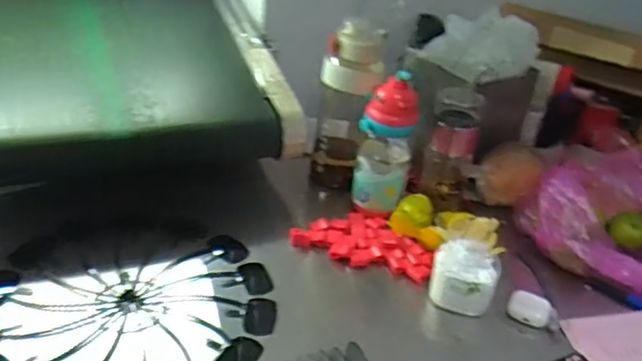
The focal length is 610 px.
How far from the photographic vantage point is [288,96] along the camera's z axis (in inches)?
35.29

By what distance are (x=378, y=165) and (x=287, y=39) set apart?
1.584ft

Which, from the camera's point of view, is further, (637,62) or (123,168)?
(637,62)

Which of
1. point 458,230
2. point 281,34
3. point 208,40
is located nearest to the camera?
point 458,230

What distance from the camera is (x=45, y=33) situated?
900 millimetres

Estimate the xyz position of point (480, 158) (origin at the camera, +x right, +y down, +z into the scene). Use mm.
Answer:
(247, -34, 949)

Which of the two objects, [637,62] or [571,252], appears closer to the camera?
[571,252]

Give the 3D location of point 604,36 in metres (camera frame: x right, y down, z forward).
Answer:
(0.487, -0.247, 1.051)

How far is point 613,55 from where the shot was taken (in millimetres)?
1058

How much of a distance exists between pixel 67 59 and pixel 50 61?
0.075 feet

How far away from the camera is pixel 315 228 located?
0.86m

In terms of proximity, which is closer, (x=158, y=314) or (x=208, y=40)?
(x=158, y=314)

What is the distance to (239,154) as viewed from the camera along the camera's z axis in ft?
2.85

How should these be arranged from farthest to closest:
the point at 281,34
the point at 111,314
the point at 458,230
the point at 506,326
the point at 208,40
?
the point at 281,34
the point at 208,40
the point at 458,230
the point at 506,326
the point at 111,314

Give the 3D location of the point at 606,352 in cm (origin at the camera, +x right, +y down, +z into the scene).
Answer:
(32.0, 19.3, 68.6)

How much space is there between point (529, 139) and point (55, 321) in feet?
2.47

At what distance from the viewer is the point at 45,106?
0.79m

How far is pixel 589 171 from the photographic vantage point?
970 mm

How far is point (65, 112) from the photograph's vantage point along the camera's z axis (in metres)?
0.78

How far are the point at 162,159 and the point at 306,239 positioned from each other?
22.0cm

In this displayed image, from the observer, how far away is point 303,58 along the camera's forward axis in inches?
50.18

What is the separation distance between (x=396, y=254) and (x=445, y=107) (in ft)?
0.68

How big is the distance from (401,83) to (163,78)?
343 millimetres
